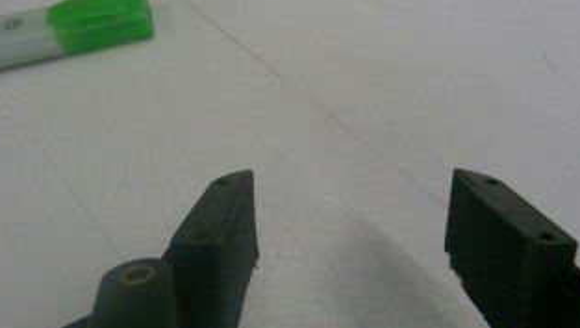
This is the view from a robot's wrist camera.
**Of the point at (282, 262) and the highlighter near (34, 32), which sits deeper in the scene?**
highlighter near (34, 32)

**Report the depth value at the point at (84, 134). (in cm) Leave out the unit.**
17

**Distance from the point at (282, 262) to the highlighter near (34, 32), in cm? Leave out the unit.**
15

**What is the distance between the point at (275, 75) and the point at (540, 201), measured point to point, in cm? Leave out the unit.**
12

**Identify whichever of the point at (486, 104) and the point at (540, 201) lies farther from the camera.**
point at (486, 104)

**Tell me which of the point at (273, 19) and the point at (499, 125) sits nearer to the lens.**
point at (499, 125)

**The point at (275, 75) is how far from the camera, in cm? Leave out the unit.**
18

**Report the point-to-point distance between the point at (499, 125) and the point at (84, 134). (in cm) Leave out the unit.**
17

